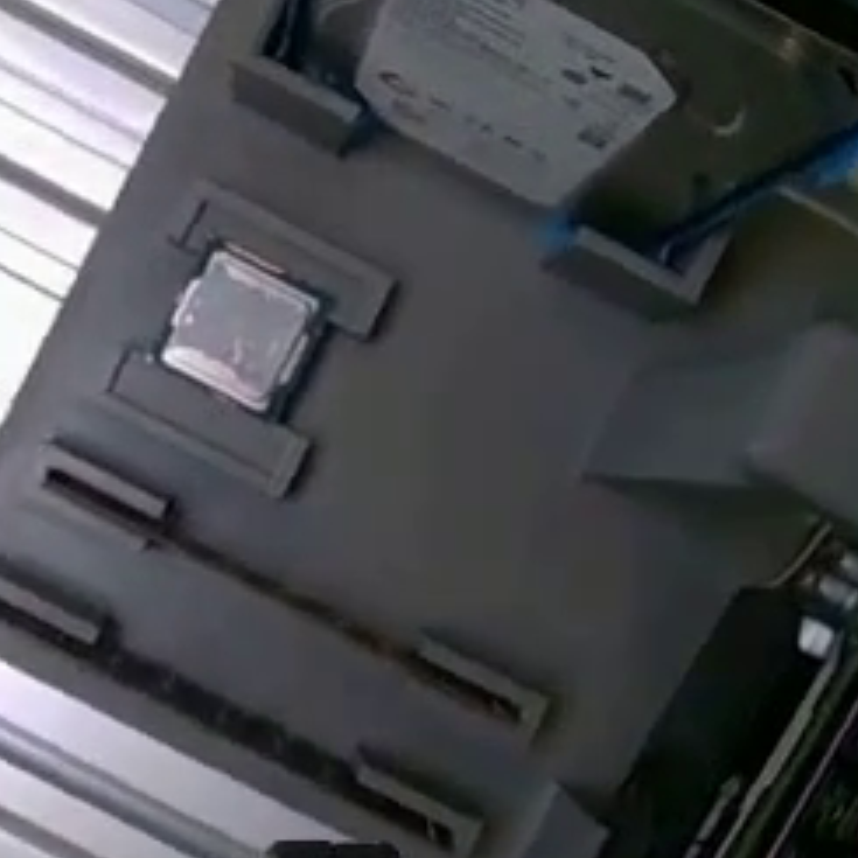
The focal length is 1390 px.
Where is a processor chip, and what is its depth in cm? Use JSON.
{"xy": [243, 327], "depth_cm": 35.2}
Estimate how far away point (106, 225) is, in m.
0.363
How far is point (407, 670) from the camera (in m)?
0.361
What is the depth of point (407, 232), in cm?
36.2
